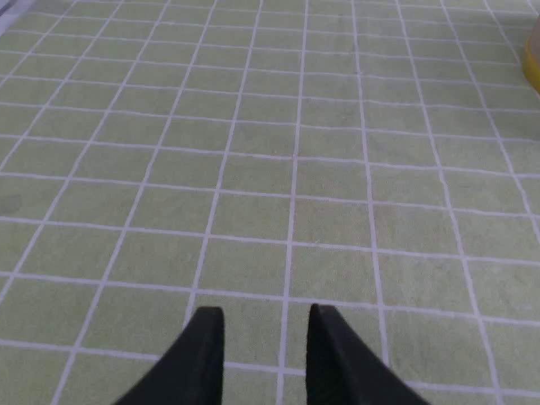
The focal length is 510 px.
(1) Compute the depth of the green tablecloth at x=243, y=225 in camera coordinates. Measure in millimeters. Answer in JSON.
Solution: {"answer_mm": 302}
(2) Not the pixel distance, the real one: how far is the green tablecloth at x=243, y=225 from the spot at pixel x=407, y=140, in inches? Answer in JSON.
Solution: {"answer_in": 5.7}
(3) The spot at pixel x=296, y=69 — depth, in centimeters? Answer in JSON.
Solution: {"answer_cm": 44.4}
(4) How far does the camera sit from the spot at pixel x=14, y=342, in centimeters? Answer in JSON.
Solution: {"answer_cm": 23.7}
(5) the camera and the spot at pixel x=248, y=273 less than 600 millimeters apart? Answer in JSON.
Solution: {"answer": true}
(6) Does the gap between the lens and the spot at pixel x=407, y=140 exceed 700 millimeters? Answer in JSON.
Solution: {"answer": false}
